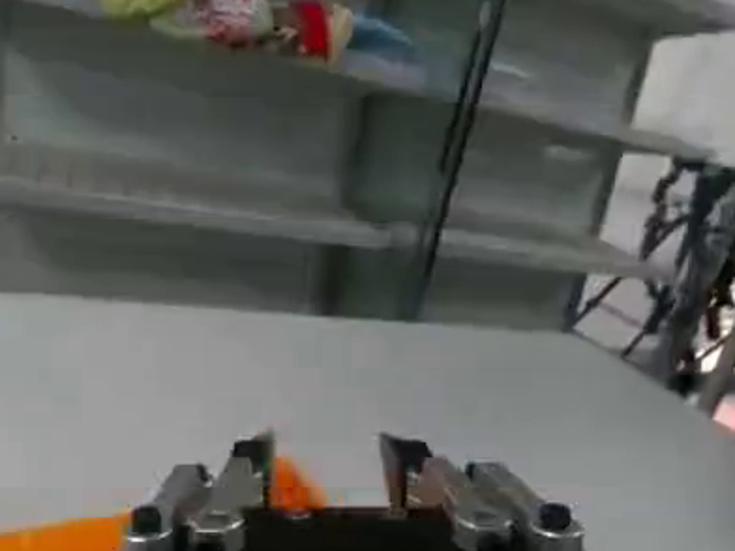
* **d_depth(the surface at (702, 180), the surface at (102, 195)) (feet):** 3
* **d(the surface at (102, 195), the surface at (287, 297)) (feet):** 2
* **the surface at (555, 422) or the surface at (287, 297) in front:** surface at (555, 422)
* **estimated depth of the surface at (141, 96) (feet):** 5
